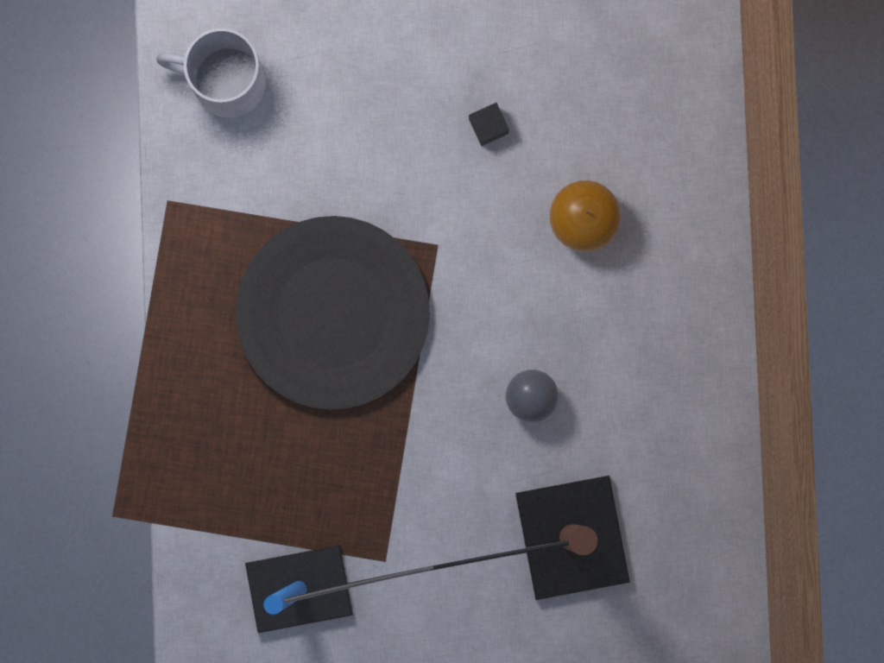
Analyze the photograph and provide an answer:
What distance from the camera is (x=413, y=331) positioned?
2.73 meters

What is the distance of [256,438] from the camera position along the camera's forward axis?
8.981 ft

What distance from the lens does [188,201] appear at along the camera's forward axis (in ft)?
9.04

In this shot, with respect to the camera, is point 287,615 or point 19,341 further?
point 19,341

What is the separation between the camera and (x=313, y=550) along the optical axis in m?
2.72

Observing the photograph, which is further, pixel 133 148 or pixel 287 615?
pixel 133 148

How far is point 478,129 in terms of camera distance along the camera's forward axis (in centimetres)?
272.7

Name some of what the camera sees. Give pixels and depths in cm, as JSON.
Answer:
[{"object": "mug", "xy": [221, 72], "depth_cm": 276.2}, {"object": "block", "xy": [489, 123], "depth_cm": 272.8}]

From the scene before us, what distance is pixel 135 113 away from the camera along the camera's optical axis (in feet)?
12.14

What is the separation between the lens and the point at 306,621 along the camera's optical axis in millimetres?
2709

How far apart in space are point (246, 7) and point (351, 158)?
0.21 metres

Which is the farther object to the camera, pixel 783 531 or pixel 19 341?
pixel 19 341

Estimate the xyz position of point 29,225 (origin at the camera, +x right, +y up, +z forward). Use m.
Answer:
(-0.619, 0.159, 3.689)

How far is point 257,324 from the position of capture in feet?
8.97

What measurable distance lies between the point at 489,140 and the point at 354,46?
18.8 centimetres

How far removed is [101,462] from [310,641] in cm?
102.0

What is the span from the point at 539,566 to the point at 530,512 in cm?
6.1

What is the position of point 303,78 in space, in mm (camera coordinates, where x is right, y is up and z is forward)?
(-156, 284, 2765)
